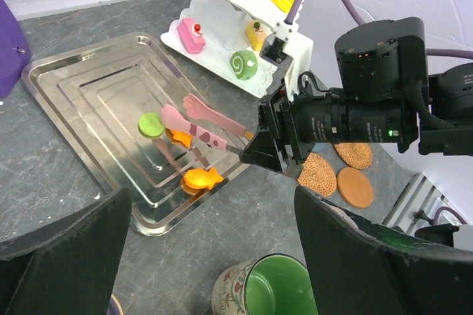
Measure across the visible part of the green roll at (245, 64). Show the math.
Real span ≈ 5.8 cm
Endpoints: (238, 51), (251, 76)
Apparent span = √((251 − 238)² + (76 − 51)²) = 28 px
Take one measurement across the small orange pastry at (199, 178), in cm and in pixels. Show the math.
Real span ≈ 6.3 cm
Endpoints: (184, 180), (222, 177)
Apparent span = √((222 − 184)² + (180 − 177)²) = 38 px
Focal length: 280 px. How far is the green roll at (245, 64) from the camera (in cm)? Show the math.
Depth = focal length × real span ÷ apparent span = 280 × 5.8 ÷ 28 = 58.0 cm
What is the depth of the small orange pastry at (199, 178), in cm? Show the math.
Depth = focal length × real span ÷ apparent span = 280 × 6.3 ÷ 38 = 46.4 cm
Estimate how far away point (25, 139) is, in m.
0.406
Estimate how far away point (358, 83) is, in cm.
26.3
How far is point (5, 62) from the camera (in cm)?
40.1
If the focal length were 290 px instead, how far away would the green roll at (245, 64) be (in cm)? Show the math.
Depth = focal length × real span ÷ apparent span = 290 × 5.8 ÷ 28 = 60.1 cm
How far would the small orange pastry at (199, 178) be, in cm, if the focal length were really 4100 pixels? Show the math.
Depth = focal length × real span ÷ apparent span = 4100 × 6.3 ÷ 38 = 679.7 cm
